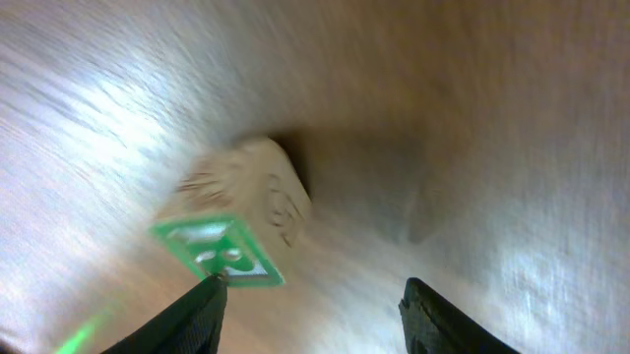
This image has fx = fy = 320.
As the crow flies, the surface at 625,170 to the surface at 147,198 is 15.3 centimeters.
Checking the surface at 177,265 against the surface at 181,306, the one with less depth is the surface at 181,306.
Between the surface at 577,108 and the surface at 336,27, the distance is 5.9 centimeters.
The additional distance from the camera to the surface at 444,263, beyond the surface at 336,27, is 2.3 centimeters.
The surface at 625,170 has a depth from the camera of 7.5 centimeters.
Between the surface at 181,306 and the surface at 177,265, the distance is 8.2 centimeters.
Between the surface at 577,108 and the surface at 147,198, the more distant from the lens is the surface at 147,198.
